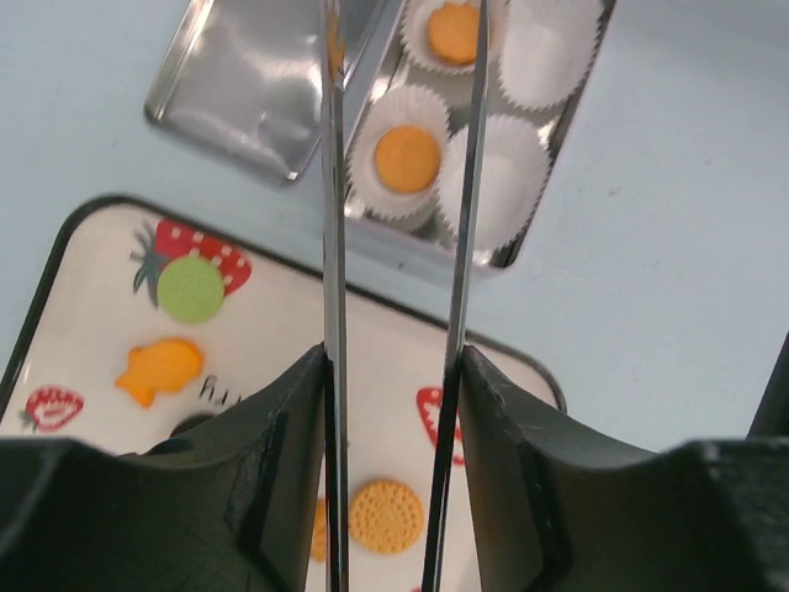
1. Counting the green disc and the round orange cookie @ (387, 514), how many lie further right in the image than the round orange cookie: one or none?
none
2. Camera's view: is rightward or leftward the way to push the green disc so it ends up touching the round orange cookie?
rightward
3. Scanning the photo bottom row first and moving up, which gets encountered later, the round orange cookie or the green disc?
the green disc
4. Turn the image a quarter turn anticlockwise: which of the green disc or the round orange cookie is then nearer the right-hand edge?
the round orange cookie
